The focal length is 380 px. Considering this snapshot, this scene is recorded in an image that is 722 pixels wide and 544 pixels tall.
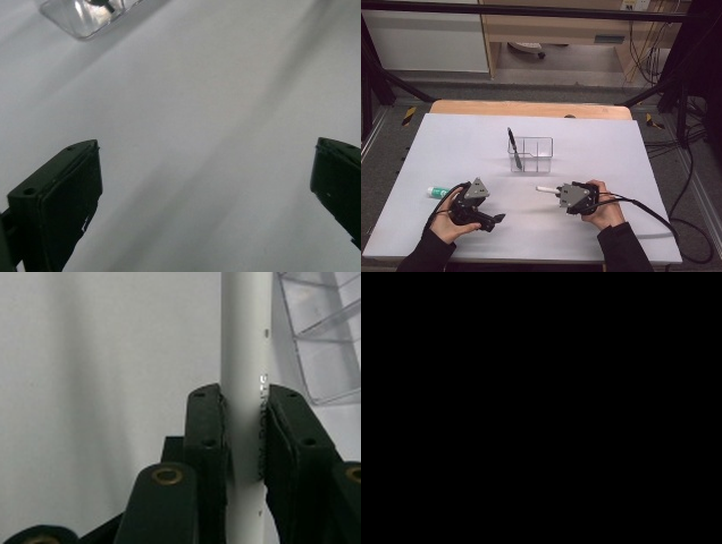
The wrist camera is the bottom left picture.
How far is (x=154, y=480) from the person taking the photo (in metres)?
0.07

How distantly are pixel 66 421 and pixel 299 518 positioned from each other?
0.10 metres

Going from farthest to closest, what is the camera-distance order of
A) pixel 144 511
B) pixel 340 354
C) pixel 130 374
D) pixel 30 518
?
pixel 340 354, pixel 130 374, pixel 30 518, pixel 144 511

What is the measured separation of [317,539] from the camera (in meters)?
0.08

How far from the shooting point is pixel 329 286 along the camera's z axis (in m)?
0.24

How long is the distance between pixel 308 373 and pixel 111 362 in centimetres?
12.2

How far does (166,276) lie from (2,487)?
0.12m

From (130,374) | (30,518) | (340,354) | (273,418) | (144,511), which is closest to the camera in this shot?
(144,511)

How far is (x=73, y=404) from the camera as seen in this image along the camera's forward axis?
0.509 ft

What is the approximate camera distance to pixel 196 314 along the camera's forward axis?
195 mm

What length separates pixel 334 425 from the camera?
0.734 ft

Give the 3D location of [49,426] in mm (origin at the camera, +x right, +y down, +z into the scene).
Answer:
(-50, 7, 149)

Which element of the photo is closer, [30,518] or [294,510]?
[294,510]

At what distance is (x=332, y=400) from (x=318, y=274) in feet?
0.27

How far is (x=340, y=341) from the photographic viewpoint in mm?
204

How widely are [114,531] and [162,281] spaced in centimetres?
14.9

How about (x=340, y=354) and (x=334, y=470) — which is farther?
(x=340, y=354)

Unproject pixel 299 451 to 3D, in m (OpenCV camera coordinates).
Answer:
(0.023, 0.008, 0.072)

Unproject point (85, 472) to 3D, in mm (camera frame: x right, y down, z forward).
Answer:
(-37, 25, 151)

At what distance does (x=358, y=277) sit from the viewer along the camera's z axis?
21.9 centimetres

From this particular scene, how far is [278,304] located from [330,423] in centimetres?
8.0

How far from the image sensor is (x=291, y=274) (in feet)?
0.76
